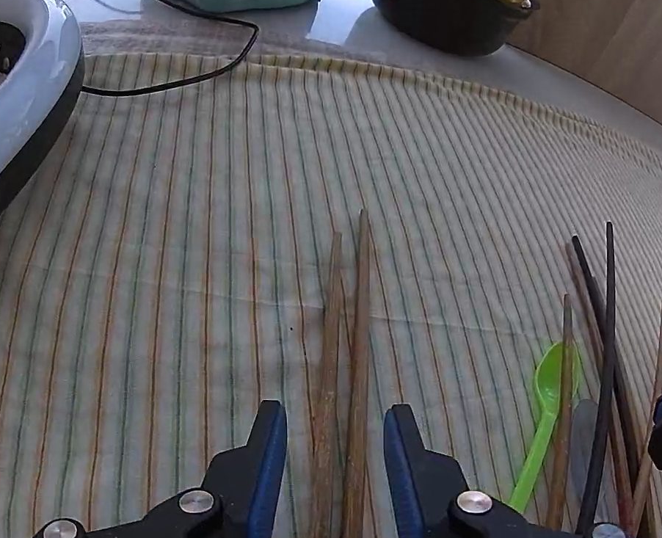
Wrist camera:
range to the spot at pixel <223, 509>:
3 in
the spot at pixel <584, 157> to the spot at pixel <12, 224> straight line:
17 in
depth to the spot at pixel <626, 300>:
10 in
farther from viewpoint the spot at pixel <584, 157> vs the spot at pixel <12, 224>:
the spot at pixel <584, 157>
